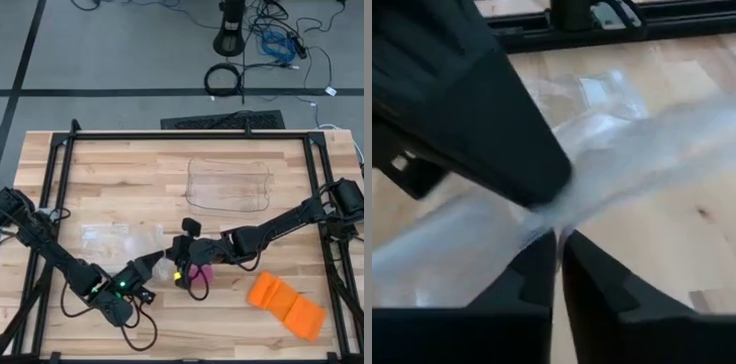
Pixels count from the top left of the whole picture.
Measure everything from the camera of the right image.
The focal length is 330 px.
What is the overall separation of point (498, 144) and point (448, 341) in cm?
5.3

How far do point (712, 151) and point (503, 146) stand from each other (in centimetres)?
27.1

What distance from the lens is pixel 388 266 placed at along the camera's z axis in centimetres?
22.3

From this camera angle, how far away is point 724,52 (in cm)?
41.6

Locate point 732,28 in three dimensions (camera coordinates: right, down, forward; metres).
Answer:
(0.233, -0.201, 0.447)

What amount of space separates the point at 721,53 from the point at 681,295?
32.9cm

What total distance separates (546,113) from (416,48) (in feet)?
0.843

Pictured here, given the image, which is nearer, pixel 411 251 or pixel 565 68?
pixel 411 251

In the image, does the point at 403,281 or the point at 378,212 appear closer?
the point at 403,281

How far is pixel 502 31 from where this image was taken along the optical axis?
40.6 centimetres

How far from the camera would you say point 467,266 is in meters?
0.223

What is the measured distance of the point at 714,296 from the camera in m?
0.217

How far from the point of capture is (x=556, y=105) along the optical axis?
34.4 cm

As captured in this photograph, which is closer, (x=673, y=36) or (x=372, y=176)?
(x=372, y=176)

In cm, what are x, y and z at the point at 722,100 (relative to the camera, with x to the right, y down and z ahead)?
(17.3, -8.4, 35.2)

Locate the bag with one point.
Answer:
(555, 213)

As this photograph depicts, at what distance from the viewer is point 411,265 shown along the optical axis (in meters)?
0.224

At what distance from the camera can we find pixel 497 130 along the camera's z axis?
0.081m
